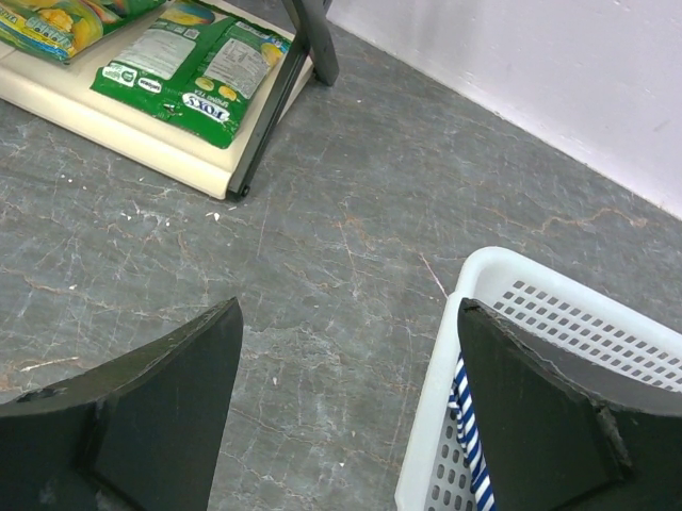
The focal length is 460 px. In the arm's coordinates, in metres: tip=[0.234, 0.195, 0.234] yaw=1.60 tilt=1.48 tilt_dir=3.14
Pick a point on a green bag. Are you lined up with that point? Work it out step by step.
Green bag: pixel (188, 73)
Where the gripper would land, going straight down: (261, 448)
Offset right in the image ≈ -0.110 m
Offset up in the image ≈ 0.315 m
Image right, in the arm's axes = (cos(yaw), sin(yaw)) = (cos(1.60), sin(1.60)) = (-0.029, 1.000)
Image up, in the arm's axes = (-sin(yaw), cos(yaw)) = (-1.000, -0.029)
Move = offset right × image right + offset up × image up = -0.110 × (-0.029, 1.000) + 0.315 × (-1.000, -0.029) = (-0.312, -0.119) m
Goal = tip + move = (0.234, 0.195) + (-0.312, -0.119) = (-0.078, 0.076) m
Length of the move = √((-0.312)² + (-0.119)²) = 0.334 m
Lined up (within 0.02 m)? 0.334 ≥ 0.02, so no
